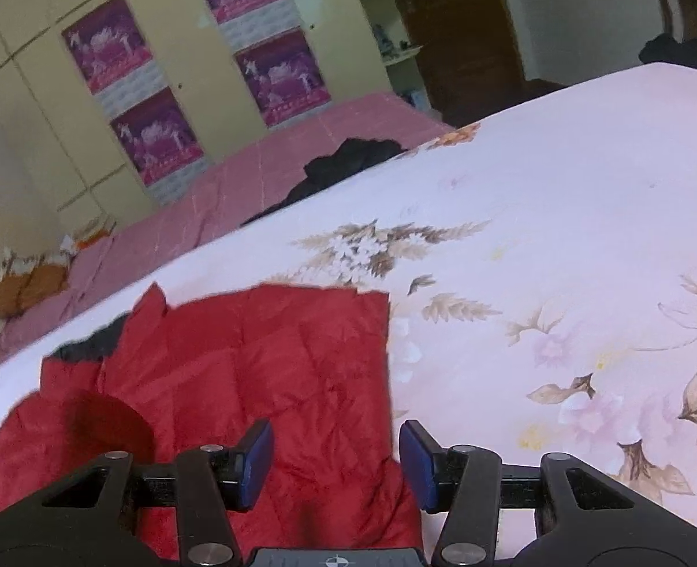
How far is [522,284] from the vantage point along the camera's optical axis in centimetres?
31.8

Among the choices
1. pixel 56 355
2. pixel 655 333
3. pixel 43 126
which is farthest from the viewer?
pixel 43 126

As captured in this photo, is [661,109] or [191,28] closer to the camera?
[661,109]

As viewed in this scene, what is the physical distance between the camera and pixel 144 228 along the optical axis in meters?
1.687

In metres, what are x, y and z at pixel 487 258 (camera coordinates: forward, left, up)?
(0.356, -0.119, 0.023)

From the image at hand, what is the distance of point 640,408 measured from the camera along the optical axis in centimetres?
20.1

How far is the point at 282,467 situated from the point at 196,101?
232.2cm

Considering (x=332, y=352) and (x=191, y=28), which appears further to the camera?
(x=191, y=28)

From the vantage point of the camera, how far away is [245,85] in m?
2.156

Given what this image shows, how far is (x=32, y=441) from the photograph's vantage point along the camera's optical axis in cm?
35.8

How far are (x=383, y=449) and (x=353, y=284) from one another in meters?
0.184

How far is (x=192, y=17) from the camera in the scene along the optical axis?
1.860 meters

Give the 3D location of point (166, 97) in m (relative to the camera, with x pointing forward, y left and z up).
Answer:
(2.059, 0.981, 1.043)

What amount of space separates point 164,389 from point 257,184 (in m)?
1.272

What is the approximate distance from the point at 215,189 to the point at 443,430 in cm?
160.6

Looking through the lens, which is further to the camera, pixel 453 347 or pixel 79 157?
pixel 79 157

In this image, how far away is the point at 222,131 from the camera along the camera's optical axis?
2.252 metres

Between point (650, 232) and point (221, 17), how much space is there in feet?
7.580

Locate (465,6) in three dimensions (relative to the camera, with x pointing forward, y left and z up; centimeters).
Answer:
(249.3, -82.2, 197.0)

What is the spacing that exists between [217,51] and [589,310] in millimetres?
2324

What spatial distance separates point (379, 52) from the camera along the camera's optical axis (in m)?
2.237

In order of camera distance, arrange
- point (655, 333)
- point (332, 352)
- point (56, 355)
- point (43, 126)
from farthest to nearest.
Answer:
point (43, 126), point (56, 355), point (332, 352), point (655, 333)

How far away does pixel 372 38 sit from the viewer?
2189 mm
